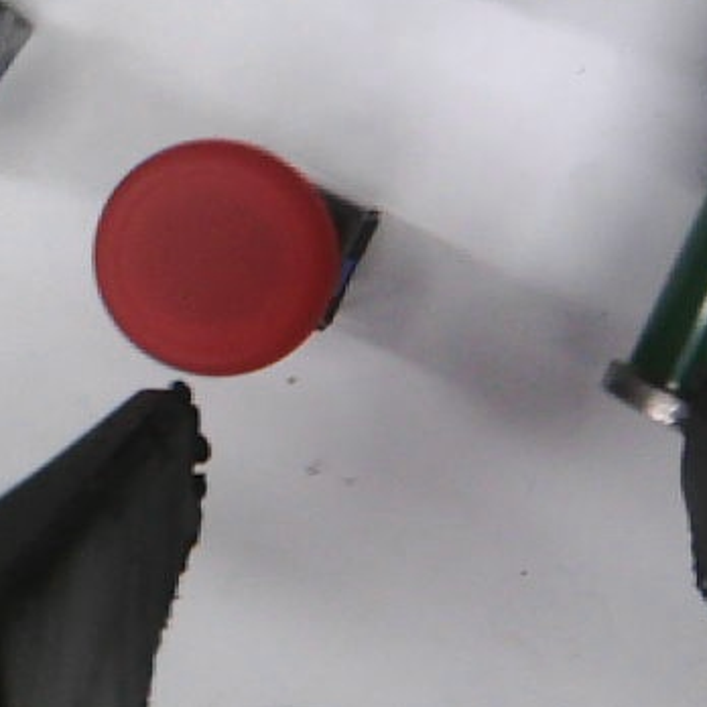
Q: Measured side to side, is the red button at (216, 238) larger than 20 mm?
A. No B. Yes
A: B. Yes
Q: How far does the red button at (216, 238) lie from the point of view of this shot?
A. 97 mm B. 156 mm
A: B. 156 mm
